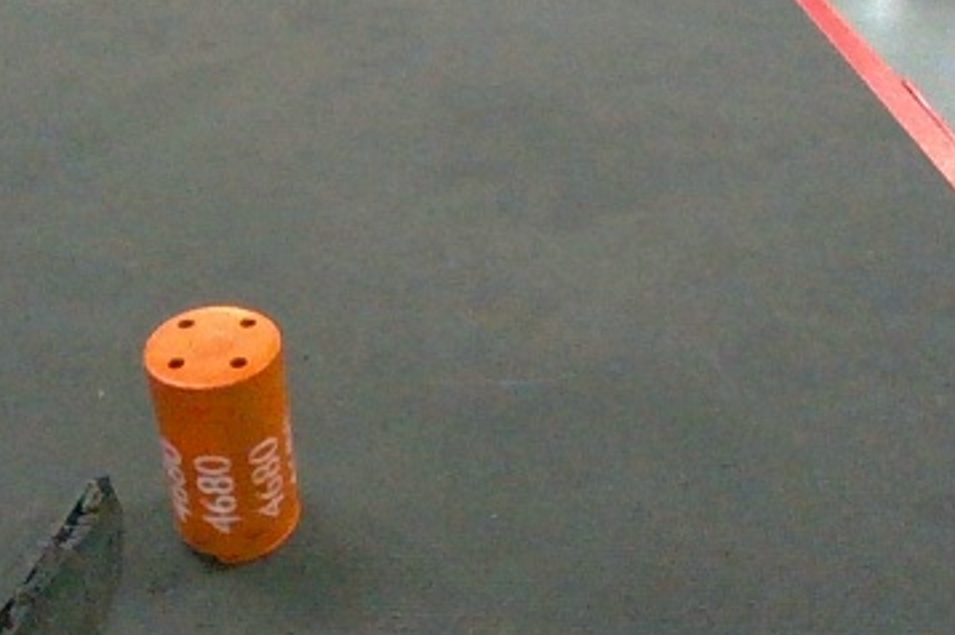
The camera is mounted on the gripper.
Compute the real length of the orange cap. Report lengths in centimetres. 8.9 cm
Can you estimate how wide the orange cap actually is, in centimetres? 4.1 cm
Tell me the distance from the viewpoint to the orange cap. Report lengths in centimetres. 34.1 cm
